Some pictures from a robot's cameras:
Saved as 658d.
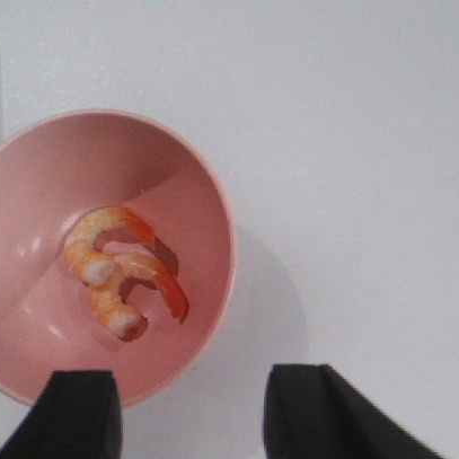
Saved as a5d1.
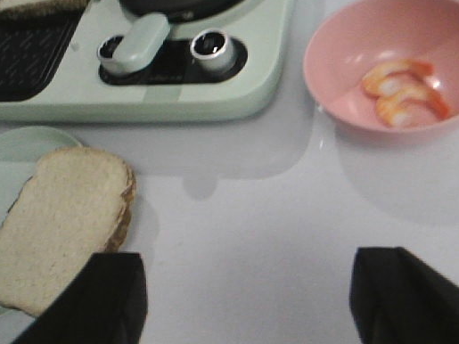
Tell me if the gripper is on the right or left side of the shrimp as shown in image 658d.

right

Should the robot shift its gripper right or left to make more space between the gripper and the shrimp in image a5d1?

left

